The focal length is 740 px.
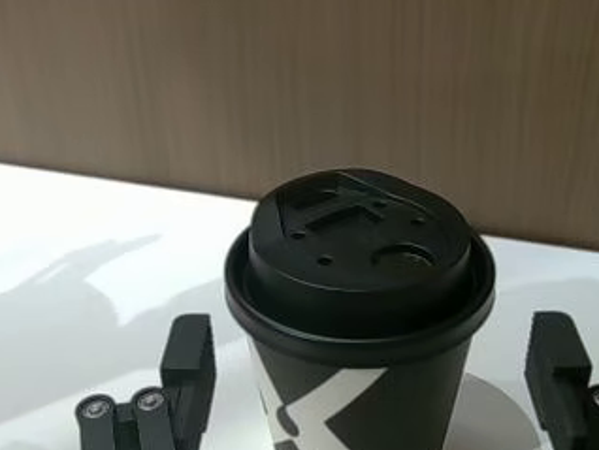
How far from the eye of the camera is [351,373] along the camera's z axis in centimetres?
21.8

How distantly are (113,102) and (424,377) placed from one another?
32.5cm

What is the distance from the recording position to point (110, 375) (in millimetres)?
343

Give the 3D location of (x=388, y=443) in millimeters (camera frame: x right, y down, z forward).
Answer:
(29, 71, 239)

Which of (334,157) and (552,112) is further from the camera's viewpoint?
(334,157)

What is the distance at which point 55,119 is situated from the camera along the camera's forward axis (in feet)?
1.655

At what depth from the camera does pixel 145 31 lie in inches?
17.60

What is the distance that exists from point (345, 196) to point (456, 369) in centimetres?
7.0

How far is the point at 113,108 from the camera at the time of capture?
0.483 m

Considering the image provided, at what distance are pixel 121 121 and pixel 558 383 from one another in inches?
15.16

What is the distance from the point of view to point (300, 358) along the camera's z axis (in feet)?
0.710

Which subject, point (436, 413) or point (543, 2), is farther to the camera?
point (543, 2)

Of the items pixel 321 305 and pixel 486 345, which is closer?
pixel 321 305

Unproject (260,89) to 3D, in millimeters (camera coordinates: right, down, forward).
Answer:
(-22, -80, 438)

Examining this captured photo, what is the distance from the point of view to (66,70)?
18.94 inches

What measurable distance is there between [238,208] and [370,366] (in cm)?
26.7

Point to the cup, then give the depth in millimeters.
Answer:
[358, 332], 216 millimeters

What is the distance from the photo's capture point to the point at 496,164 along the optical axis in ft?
1.344
